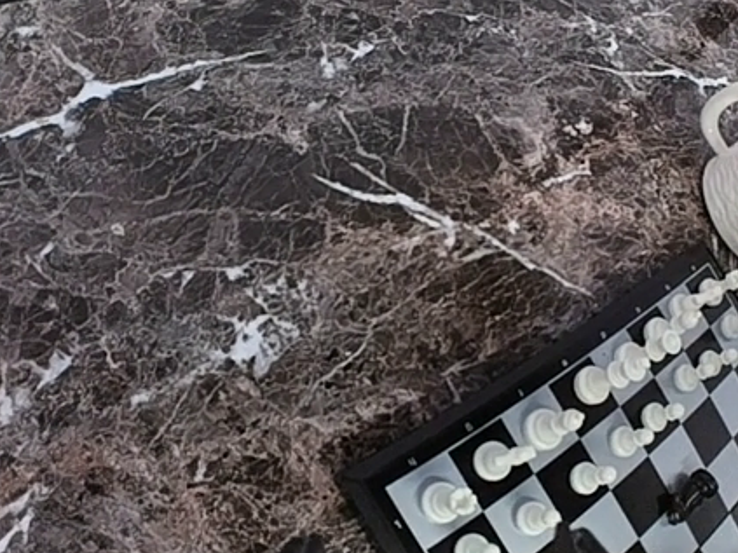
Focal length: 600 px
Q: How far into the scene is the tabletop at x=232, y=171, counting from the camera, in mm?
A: 298 millimetres
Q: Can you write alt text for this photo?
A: A chessboard with white and black pieces sits on a dark, white-veined marble-look surface, with part of a pale handled vessel at the right edge.
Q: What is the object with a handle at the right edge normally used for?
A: It looks like a mug or cup, normally used for holding drinks.
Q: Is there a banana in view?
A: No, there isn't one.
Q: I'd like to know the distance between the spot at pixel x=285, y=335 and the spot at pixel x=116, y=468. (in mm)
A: 98 millimetres
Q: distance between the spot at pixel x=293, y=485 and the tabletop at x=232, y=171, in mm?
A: 155 millimetres
